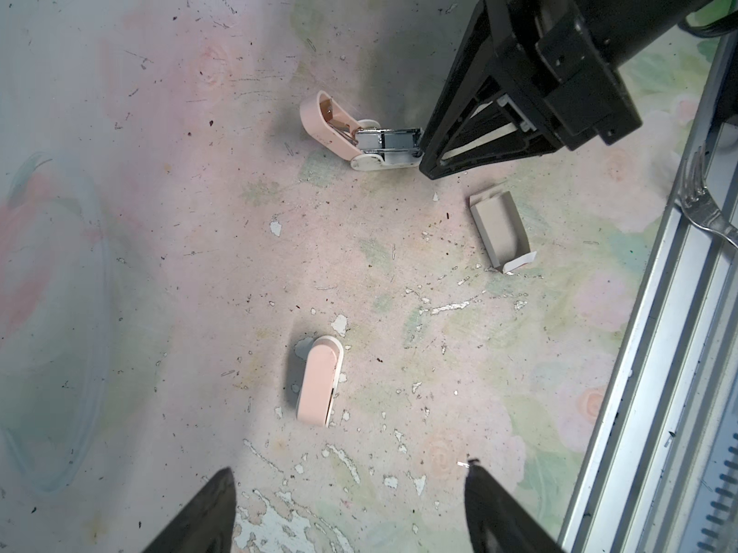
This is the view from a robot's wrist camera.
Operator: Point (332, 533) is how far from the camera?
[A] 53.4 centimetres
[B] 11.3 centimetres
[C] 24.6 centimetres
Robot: C
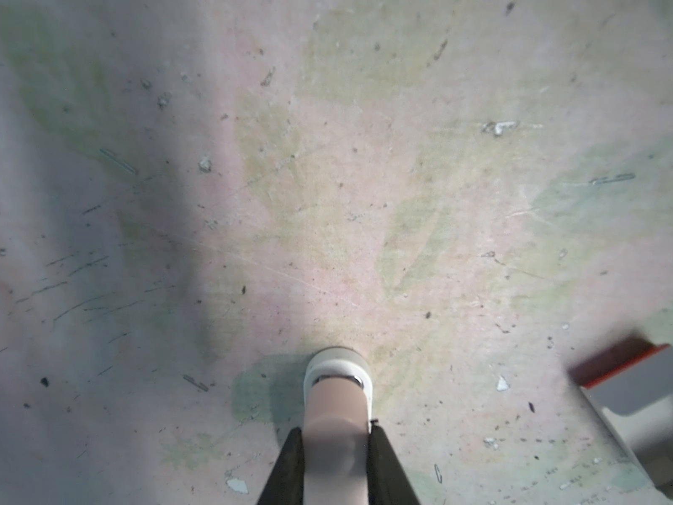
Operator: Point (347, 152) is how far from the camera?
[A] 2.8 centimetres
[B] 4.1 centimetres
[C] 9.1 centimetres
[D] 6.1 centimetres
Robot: C
